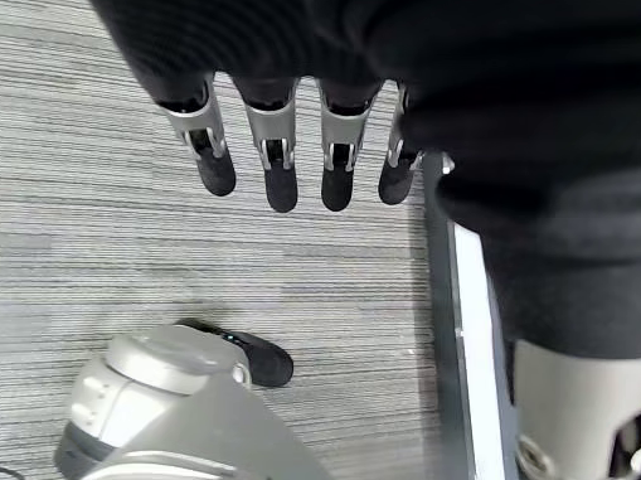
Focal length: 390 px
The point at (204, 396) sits 19.2 centimetres from the camera.
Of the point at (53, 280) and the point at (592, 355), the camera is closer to the point at (592, 355).
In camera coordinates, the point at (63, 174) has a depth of 52.2 centimetres.
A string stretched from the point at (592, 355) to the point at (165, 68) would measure 9.4 centimetres.
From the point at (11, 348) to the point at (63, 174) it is 22.4 centimetres.
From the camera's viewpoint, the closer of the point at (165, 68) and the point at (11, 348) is the point at (165, 68).
